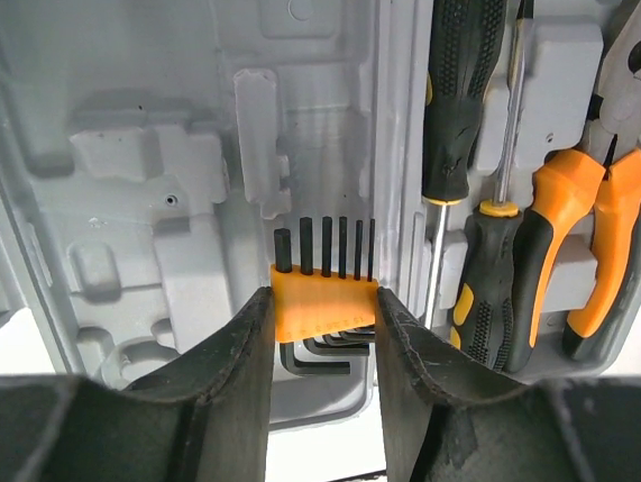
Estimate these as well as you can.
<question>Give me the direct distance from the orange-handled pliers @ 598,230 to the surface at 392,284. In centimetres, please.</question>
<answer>About 9.4 cm.</answer>
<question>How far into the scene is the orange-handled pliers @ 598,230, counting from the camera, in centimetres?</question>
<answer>About 18.1 cm.</answer>
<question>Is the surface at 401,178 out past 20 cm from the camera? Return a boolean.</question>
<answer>False</answer>
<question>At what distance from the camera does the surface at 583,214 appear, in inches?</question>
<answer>About 6.4 in.</answer>
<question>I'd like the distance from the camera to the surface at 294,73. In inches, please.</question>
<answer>About 5.5 in.</answer>
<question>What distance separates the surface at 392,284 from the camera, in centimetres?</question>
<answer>About 16.9 cm.</answer>
